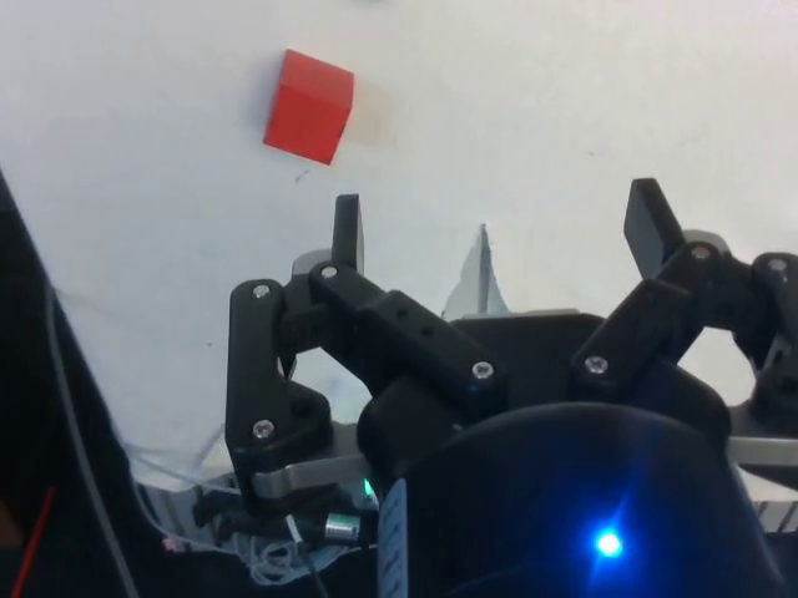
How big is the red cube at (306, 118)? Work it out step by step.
Physical size ≈ 6.6 cm
Edge pixels: (295, 154), (324, 62)
Apparent size = √((324 − 295)² + (154 − 62)²) = 96 px
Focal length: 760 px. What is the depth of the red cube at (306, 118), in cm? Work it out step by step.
Depth = focal length × physical size / apparent size = 760 × 6.6 / 96 = 52.2 cm
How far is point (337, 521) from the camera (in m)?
0.88
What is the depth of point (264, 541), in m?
0.96
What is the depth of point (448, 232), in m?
0.64
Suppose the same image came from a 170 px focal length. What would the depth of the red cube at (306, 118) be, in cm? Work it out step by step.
Depth = focal length × physical size / apparent size = 170 × 6.6 / 96 = 11.7 cm
